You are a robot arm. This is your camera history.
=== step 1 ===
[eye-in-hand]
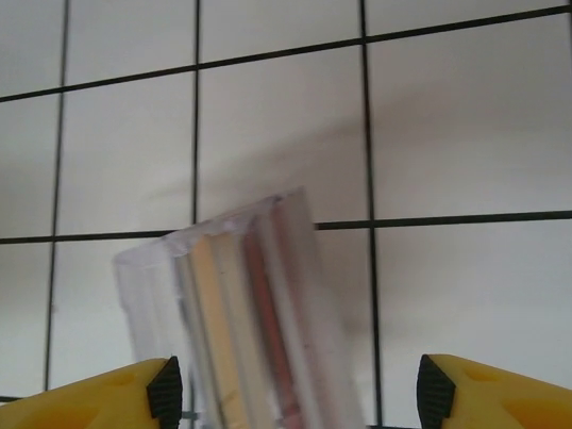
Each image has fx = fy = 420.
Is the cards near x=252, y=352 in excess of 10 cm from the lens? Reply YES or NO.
YES
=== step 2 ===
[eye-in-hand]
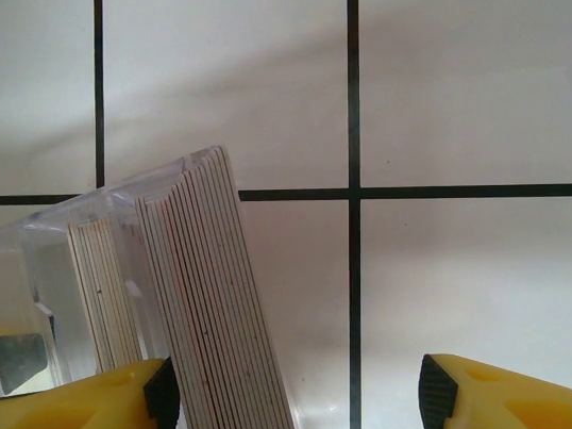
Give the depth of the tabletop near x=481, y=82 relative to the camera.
around 13.6 cm
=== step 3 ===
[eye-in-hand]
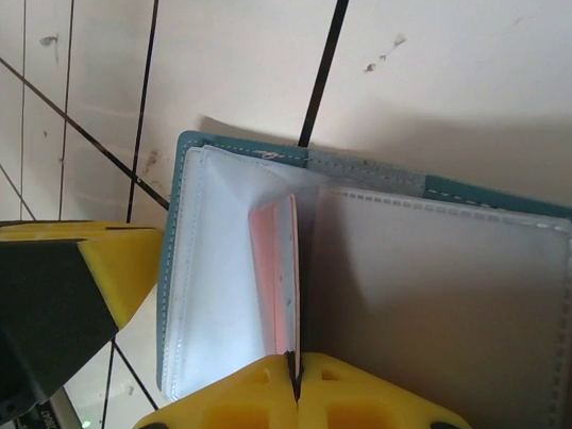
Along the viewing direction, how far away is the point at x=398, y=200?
around 9.3 cm
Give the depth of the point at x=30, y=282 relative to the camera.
around 13.8 cm
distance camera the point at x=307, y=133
around 11.9 cm
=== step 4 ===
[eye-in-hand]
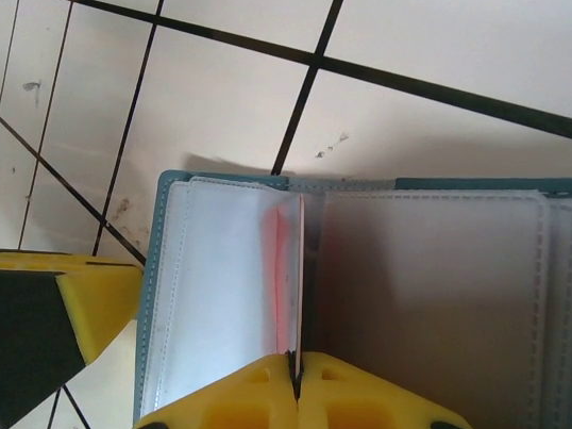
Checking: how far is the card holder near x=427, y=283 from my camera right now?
around 9.1 cm
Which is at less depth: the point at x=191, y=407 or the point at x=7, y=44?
the point at x=191, y=407
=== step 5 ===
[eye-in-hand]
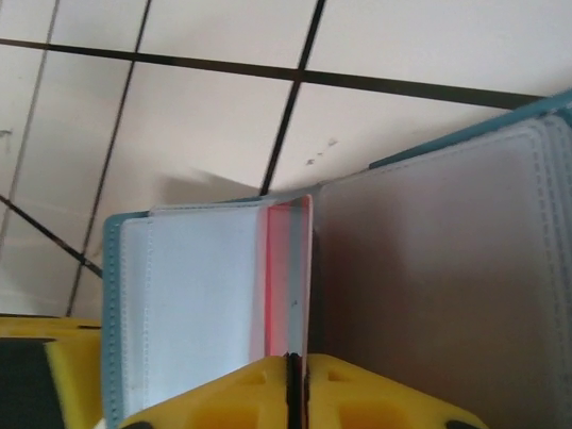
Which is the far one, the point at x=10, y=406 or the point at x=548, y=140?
the point at x=10, y=406
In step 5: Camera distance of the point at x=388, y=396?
around 6.9 cm
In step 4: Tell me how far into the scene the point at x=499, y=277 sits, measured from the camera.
around 8.2 cm
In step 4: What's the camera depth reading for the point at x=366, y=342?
around 10.1 cm
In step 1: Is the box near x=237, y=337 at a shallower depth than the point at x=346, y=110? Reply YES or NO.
YES
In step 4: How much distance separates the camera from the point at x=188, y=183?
around 14.5 cm
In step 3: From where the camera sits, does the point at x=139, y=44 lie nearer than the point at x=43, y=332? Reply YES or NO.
NO
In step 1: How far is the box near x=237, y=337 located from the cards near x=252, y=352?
around 0.8 cm
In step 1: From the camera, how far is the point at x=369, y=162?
around 21.9 cm
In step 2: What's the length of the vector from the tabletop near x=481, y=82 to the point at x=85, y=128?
around 14.8 cm
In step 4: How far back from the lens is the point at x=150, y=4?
around 19.6 cm
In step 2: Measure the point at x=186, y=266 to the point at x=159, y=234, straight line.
around 1.0 cm
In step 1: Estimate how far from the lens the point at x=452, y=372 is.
around 7.7 cm
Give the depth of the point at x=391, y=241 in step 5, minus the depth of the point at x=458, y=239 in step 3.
2.6 cm
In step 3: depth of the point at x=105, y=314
around 15.0 cm
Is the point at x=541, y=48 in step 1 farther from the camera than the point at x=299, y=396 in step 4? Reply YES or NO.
YES
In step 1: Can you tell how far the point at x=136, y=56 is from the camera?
around 26.8 cm
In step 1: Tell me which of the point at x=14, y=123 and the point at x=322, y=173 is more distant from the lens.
the point at x=14, y=123
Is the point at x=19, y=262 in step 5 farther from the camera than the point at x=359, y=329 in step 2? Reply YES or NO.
YES
